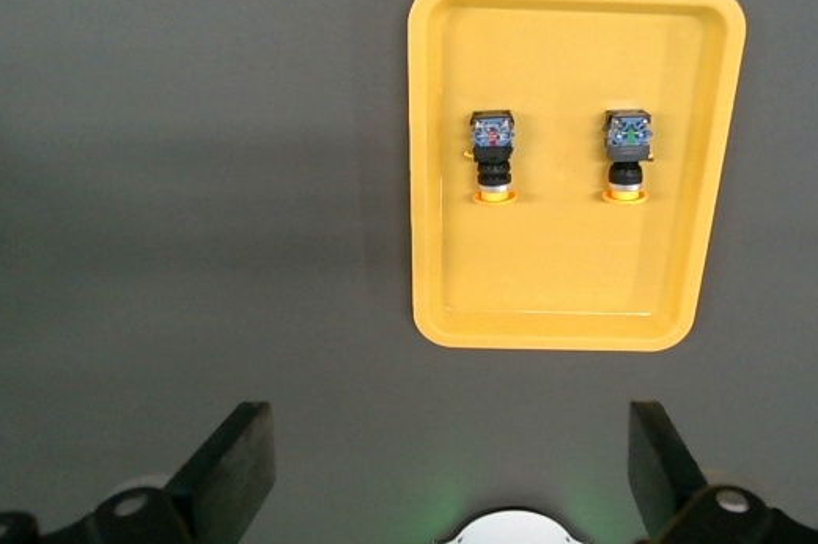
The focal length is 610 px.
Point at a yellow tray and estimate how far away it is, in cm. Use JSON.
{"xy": [554, 269], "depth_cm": 58.2}
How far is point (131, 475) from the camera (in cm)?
68.1
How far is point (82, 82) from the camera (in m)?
0.517
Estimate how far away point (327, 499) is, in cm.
69.5
